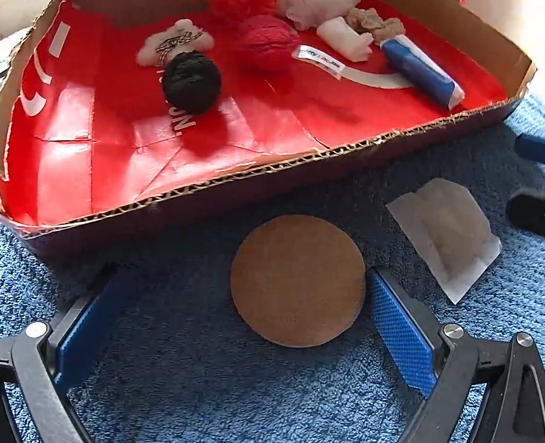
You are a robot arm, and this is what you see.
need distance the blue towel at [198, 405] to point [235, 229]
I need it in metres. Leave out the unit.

0.074

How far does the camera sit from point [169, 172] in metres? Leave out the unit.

0.133

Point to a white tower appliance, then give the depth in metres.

not in the image

